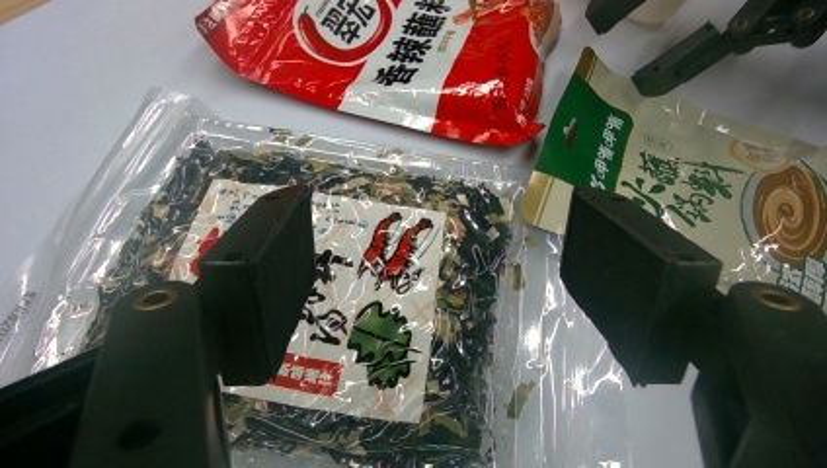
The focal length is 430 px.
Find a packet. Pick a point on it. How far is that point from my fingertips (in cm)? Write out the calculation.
Where the fingertips would meet: at (432, 215), depth: about 10.8 cm
Packet: at (426, 65), depth: about 26.4 cm
Ahead = object depth - fingertip depth = 26.4 - 10.8 = 15.6 cm
Right of the fingertips: about 0.3 cm
Down from the fingertips: about -10.1 cm
Straight-line distance = sqrt(ahead^2 + right^2 + down^2) = sqrt(15.6^2 + 0.3^2 + (-10.1)^2) = 18.6 cm
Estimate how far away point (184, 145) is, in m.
0.228
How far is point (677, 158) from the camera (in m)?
0.248
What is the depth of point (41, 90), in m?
0.255
